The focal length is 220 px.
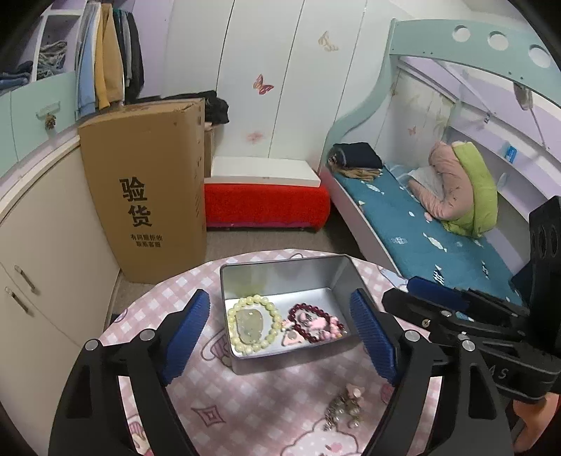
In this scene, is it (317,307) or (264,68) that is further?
(264,68)

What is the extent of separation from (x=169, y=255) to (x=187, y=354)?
36.57 inches

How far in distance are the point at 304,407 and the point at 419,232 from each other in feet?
3.637

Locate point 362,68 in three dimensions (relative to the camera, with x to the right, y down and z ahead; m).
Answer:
(0.545, -1.119, 1.067)

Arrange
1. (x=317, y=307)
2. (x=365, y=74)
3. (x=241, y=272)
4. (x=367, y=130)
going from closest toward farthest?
(x=241, y=272), (x=317, y=307), (x=365, y=74), (x=367, y=130)

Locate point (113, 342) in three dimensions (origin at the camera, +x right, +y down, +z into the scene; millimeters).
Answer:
(-192, 123, 169)

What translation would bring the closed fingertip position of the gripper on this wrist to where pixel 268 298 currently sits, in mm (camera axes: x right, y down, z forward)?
(-16, 42, 129)

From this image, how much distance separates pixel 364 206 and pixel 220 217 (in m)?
0.818

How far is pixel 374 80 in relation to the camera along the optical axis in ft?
3.685

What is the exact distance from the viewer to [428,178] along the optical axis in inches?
48.27

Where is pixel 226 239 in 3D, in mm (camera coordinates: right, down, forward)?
(-346, 23, 1330)

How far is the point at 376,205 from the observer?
3.627ft

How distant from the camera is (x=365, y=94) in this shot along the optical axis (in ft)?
3.941

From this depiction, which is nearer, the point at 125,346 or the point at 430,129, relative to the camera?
the point at 125,346

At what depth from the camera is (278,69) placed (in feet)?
3.395

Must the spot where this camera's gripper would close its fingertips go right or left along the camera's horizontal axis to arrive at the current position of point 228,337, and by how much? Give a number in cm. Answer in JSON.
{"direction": "left", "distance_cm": 4.1}

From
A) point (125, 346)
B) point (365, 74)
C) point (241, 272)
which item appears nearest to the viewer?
point (125, 346)

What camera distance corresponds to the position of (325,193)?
50.85 inches

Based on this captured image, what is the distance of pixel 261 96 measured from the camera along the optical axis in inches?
45.05

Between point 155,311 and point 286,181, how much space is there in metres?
1.115

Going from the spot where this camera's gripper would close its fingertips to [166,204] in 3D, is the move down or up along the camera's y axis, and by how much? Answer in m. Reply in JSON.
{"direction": "up", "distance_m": 0.149}

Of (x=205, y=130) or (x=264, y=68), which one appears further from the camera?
(x=264, y=68)

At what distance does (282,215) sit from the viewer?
1339 mm

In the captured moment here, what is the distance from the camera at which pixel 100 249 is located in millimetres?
714

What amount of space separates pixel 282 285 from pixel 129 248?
2.920ft

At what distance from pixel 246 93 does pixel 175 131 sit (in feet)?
2.613

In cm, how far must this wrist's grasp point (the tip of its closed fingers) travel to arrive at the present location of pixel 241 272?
9.5
